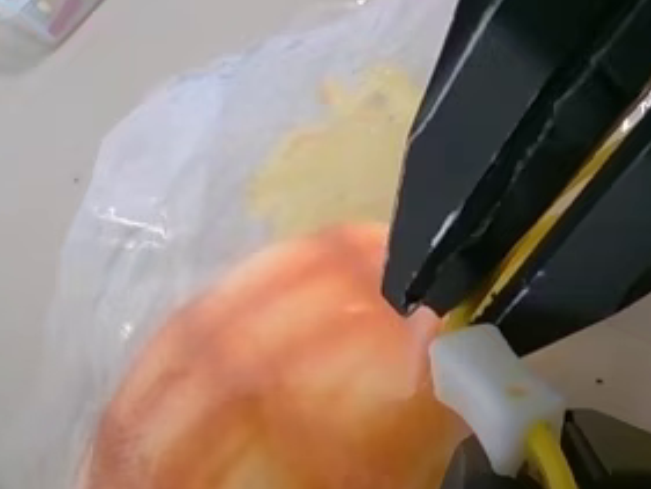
Q: Compute the depth of the spot at (529, 142) in camera coordinates. I need it in centimetres.
A: about 7.5cm
Q: So how far is the spot at (320, 332) from the spot at (587, 5) in centimetres?
A: about 6.4cm
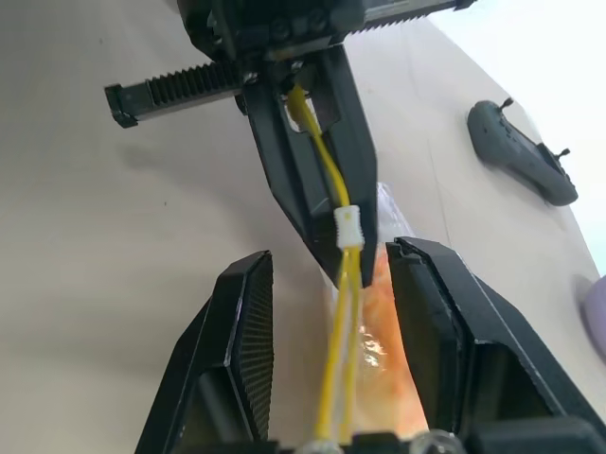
Q: Compute the depth of the spot at (298, 63) in camera coordinates. I need it in centimetres.
A: about 11.4cm
Q: So how far is the spot at (572, 237) from the spot at (298, 63) in centimetres?
A: about 52.6cm
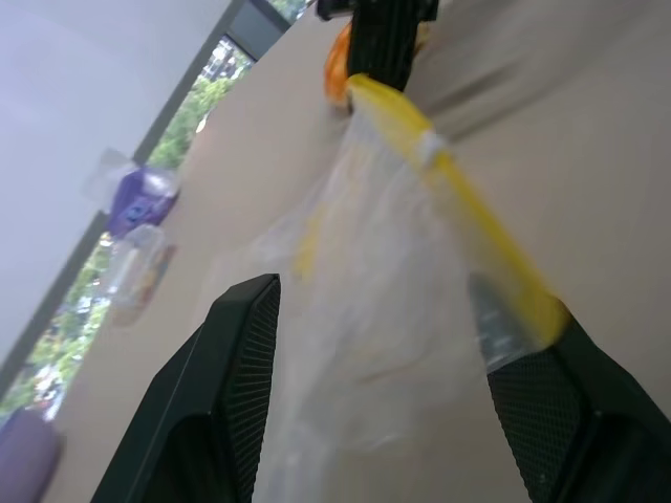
Q: Compute the depth of the spot at (111, 82) in camera coordinates. I need it in centimetres.
A: about 74.9cm
Q: So how far is the spot at (178, 268) from the spot at (147, 144) in centimetres?
A: about 49.4cm
